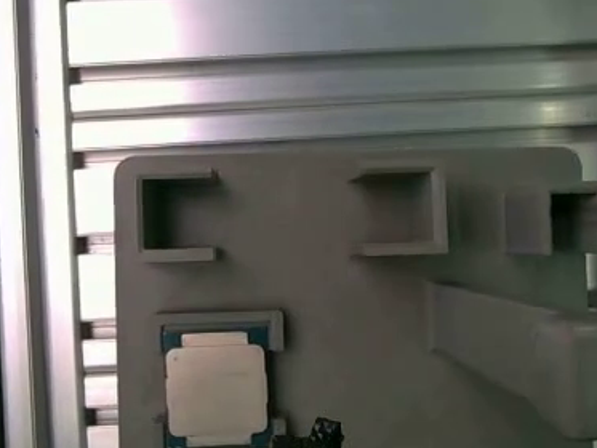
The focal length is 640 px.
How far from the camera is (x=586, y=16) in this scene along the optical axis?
311 mm

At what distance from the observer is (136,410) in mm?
285

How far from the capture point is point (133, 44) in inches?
11.58

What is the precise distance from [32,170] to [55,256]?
0.042 metres

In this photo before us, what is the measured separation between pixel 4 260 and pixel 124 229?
58mm

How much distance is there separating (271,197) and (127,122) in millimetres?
77

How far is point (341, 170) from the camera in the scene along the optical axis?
0.966 feet

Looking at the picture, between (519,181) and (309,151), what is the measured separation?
0.099 m

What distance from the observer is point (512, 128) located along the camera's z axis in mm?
309

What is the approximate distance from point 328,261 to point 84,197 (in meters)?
0.118

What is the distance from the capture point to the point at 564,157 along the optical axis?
305 mm

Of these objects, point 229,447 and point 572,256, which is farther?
point 572,256

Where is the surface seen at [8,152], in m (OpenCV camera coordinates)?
(-0.135, -0.033, 0.287)

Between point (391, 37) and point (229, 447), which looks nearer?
point (229, 447)

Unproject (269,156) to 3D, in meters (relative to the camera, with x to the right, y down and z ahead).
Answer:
(-0.014, -0.032, 0.293)

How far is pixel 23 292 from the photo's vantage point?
287mm

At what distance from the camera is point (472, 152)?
0.301 metres

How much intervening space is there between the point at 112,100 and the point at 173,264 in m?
0.083

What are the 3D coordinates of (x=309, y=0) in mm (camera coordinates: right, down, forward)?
(5, -106, 301)

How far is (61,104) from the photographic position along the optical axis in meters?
0.291
